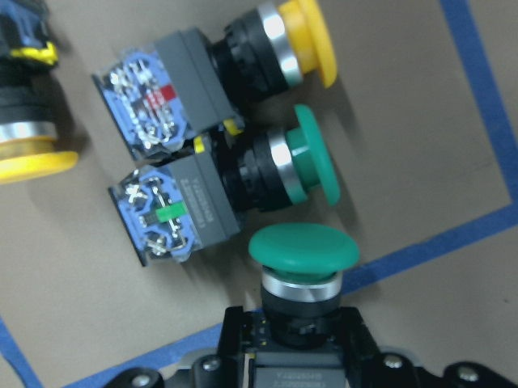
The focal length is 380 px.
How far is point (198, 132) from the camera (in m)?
0.132
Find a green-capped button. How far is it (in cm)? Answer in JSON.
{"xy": [312, 250], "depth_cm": 13.2}
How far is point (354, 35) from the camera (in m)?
0.149
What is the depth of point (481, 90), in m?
0.150
